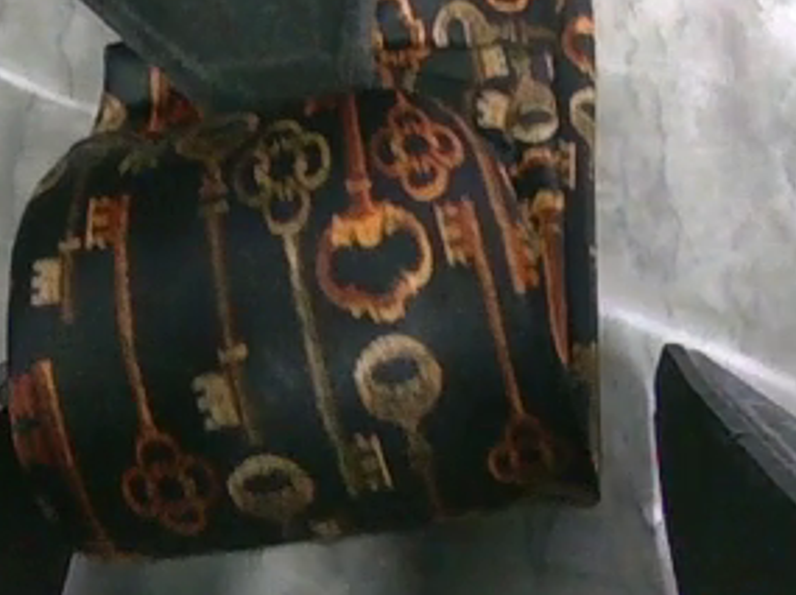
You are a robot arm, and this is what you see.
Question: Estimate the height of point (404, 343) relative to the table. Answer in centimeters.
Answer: 4.4

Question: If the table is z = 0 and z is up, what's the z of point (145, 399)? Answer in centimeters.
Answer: 4.1

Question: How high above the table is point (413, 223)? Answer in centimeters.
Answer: 4.5

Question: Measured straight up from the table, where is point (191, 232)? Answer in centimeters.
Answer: 4.3

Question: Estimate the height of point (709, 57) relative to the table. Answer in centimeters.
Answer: 0.0

